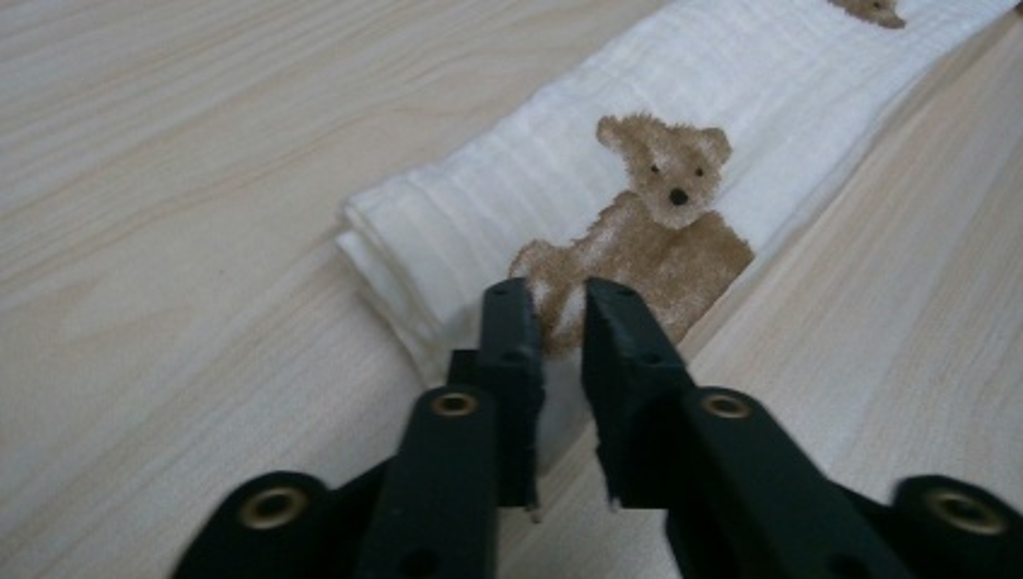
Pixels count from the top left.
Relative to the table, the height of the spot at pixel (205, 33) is zero centimetres.
